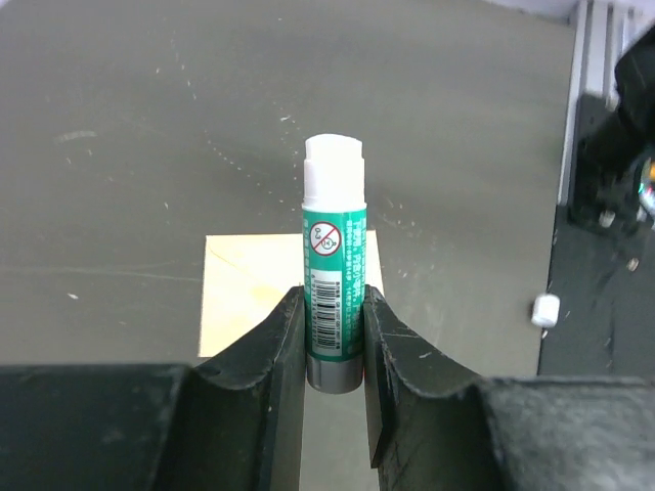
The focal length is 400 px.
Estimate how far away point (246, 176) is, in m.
0.41
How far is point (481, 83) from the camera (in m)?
0.51
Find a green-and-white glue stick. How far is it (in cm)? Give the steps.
Pixel: (333, 204)
Edges: (334, 135), (334, 393)
Size in the image = 393 - 135 = 258 px
Real size ~ 7.9 cm
Distance from the camera = focal length * real size / size in the image = 400 * 7.9 / 258 = 12.2 cm
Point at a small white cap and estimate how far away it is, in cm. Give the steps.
Pixel: (547, 304)
Edges: (543, 328), (548, 293)
Size in the image = sqrt((548 - 543)**2 + (328 - 293)**2) = 35 px
Real size ~ 3.2 cm
Distance from the camera = focal length * real size / size in the image = 400 * 3.2 / 35 = 36.6 cm
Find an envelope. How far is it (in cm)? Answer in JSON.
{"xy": [251, 270], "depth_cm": 36.6}
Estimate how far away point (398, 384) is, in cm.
7.1
